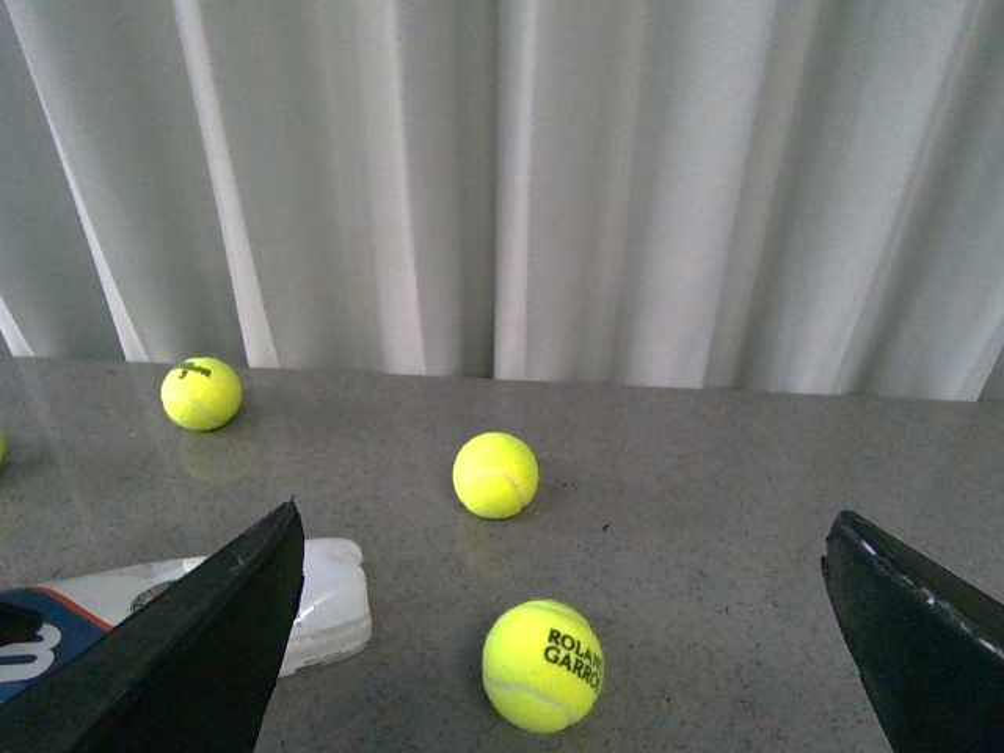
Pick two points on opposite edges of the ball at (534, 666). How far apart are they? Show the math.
Real span ≈ 6.7 cm
Opposite edges: (482, 666), (604, 666)
Span in the image = 604 - 482 = 122 px
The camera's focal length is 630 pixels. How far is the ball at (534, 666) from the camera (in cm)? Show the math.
Depth = focal length · real span / span in the image = 630 · 6.7 / 122 = 34.6 cm
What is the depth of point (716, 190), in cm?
57.5
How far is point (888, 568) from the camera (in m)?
0.084
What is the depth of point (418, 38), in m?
0.516
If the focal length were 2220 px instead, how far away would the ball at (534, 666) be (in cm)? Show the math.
Depth = focal length · real span / span in the image = 2220 · 6.7 / 122 = 121.9 cm
